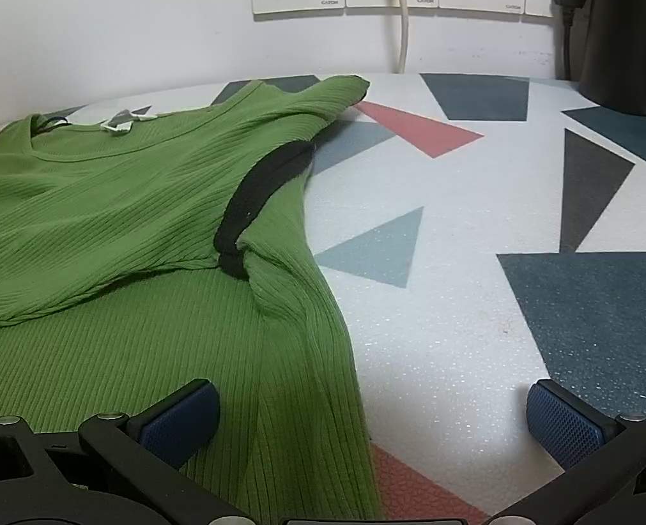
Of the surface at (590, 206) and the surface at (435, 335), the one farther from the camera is the surface at (590, 206).
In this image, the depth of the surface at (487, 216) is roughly twenty-three centimetres.
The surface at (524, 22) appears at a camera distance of thirty-nine centimetres.
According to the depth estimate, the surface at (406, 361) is seventeen centimetres from the camera.
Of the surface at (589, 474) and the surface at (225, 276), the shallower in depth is the surface at (589, 474).
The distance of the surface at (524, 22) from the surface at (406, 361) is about thirty-nine centimetres.
